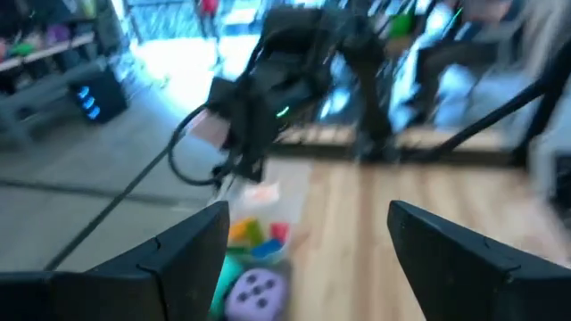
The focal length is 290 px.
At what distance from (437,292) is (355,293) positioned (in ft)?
1.61

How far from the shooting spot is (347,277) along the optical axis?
547 mm

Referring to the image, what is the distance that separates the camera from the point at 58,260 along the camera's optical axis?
1756 mm

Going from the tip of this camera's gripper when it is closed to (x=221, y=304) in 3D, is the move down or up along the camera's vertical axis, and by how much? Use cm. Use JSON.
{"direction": "down", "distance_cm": 21.4}

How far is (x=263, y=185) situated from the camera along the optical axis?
2.472 ft

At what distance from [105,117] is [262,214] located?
137.19 inches

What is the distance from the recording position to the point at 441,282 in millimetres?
78

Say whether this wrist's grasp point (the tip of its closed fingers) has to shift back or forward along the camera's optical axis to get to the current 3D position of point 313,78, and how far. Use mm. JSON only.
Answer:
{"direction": "forward", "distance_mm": 220}

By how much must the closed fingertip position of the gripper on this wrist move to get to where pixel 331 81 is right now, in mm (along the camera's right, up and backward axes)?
(44, 120, -245)

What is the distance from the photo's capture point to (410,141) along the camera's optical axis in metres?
0.89

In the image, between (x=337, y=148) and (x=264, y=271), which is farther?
(x=337, y=148)

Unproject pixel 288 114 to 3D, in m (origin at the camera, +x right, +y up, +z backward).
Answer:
(0.001, 0.053, -0.312)

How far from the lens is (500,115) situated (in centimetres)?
66.9

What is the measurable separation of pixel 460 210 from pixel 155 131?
302.5 cm

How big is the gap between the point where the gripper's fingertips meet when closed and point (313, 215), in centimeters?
58.6

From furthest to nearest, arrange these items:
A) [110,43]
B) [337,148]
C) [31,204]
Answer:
1. [110,43]
2. [31,204]
3. [337,148]

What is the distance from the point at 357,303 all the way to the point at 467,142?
1.966 feet

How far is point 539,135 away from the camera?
2.223 feet

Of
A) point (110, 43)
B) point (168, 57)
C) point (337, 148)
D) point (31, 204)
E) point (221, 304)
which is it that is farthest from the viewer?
point (168, 57)

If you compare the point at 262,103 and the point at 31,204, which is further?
the point at 31,204

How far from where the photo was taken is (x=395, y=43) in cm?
182.6

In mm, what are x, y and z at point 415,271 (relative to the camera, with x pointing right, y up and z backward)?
(40, -34, -89)

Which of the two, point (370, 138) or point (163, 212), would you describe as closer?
point (370, 138)

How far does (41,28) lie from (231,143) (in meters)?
3.85

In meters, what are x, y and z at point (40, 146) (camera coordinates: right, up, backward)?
(-2.615, 0.176, -3.027)

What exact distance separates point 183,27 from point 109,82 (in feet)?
6.29

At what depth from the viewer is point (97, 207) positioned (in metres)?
2.14
